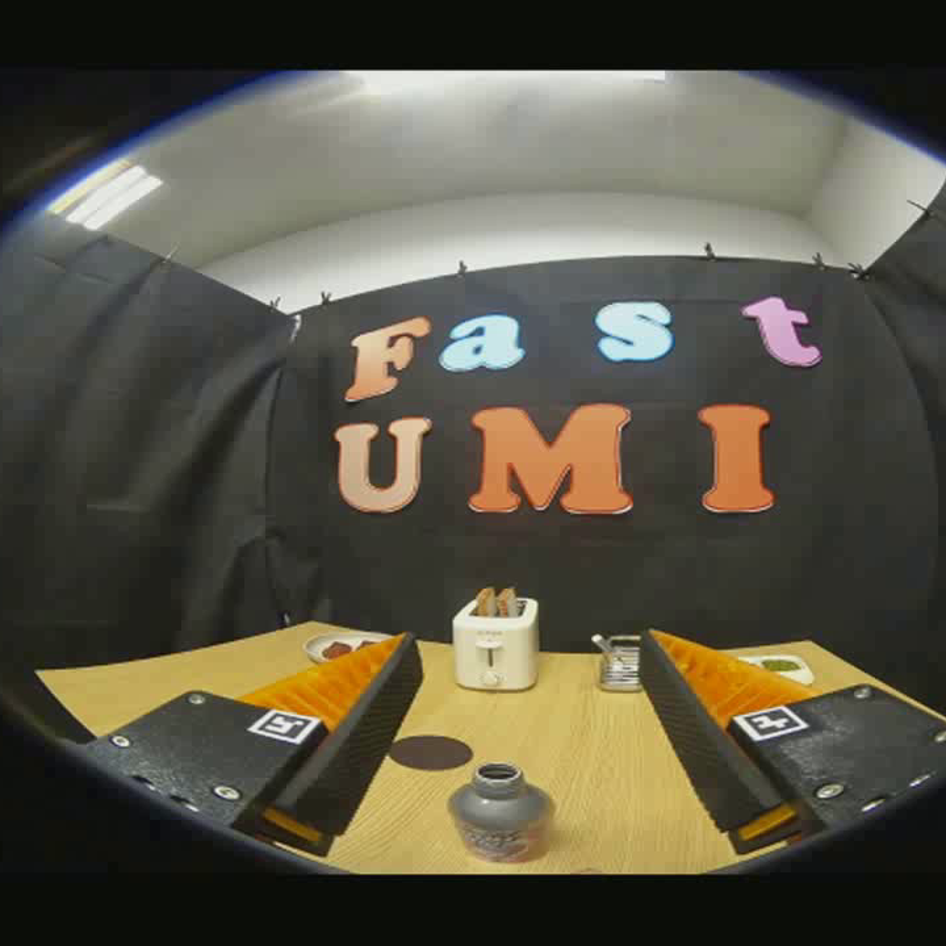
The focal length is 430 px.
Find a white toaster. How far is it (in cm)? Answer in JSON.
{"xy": [494, 644], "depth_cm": 61.7}
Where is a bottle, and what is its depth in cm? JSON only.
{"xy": [499, 812], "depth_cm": 25.2}
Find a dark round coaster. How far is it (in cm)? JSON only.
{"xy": [431, 753], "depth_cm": 44.3}
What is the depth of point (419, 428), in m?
1.026
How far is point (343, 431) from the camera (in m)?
1.082
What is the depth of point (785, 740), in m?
0.061
